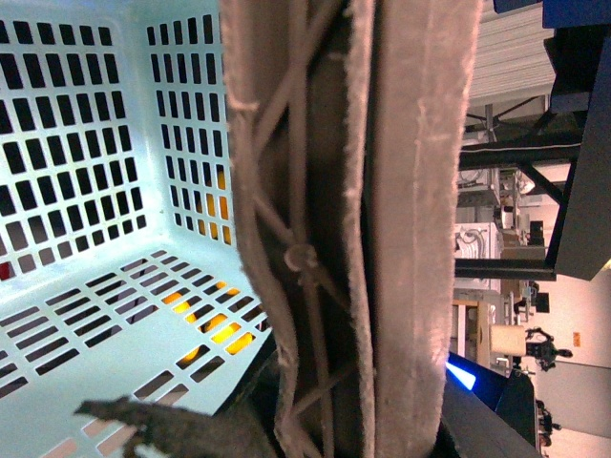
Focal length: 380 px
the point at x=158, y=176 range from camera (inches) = 13.7
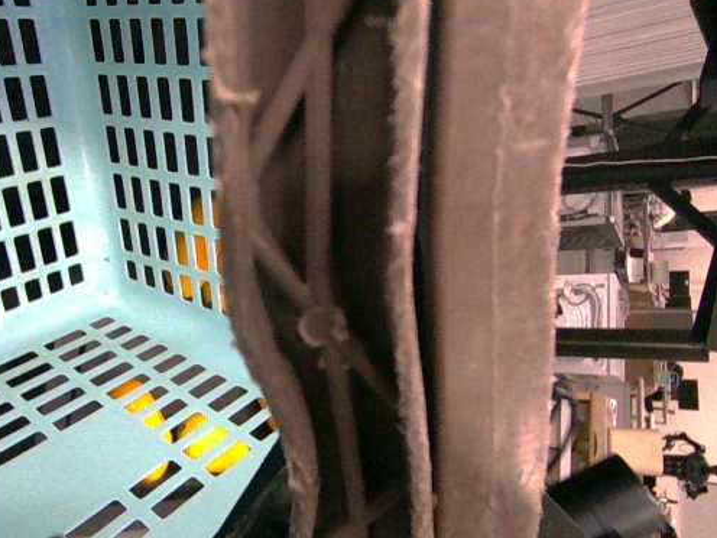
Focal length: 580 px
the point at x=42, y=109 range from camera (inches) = 11.9
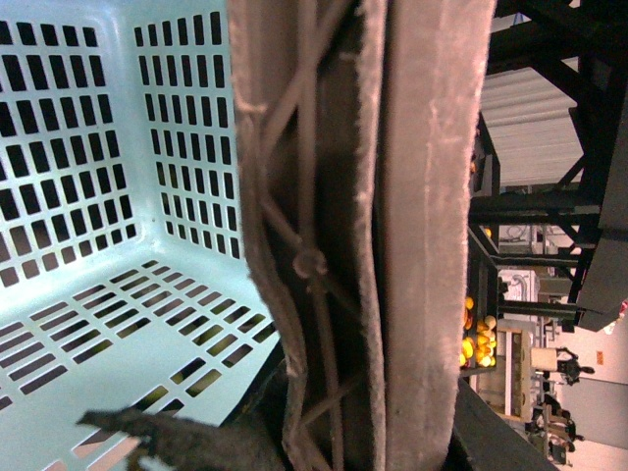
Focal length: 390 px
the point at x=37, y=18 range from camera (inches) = 9.6
